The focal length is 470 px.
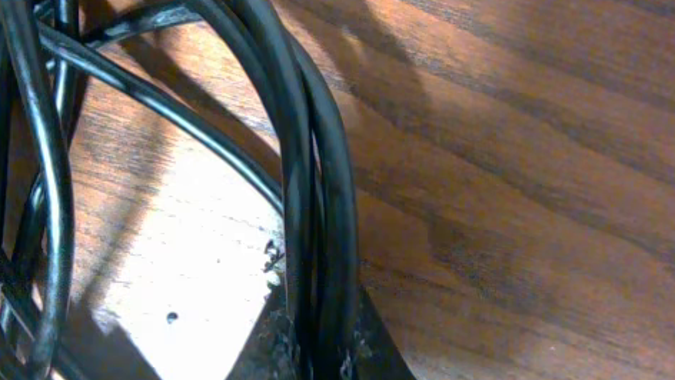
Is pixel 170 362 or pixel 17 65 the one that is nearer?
pixel 17 65

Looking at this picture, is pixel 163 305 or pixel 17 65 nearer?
pixel 17 65

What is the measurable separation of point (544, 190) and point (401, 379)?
5.0 cm

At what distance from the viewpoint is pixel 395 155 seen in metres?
0.10

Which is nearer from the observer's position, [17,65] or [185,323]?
[17,65]

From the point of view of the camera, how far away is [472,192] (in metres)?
0.10

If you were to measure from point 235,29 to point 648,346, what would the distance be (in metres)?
0.10

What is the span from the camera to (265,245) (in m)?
0.10

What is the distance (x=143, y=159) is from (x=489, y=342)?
0.08 meters

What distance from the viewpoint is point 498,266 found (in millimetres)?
96

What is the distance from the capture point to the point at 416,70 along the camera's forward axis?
93mm

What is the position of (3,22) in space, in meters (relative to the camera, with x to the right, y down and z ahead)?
(-0.063, -0.032, 0.082)

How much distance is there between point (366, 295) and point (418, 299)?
11 millimetres

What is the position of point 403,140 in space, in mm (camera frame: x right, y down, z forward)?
(13, -10, 95)

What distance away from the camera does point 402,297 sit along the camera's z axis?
3.91 inches

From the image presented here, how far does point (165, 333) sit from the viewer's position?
106 mm

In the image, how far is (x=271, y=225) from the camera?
0.328ft

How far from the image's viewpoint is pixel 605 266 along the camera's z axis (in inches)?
3.71

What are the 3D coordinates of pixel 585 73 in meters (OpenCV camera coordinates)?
(0.047, -0.022, 0.090)

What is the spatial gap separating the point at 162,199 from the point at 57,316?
33 mm
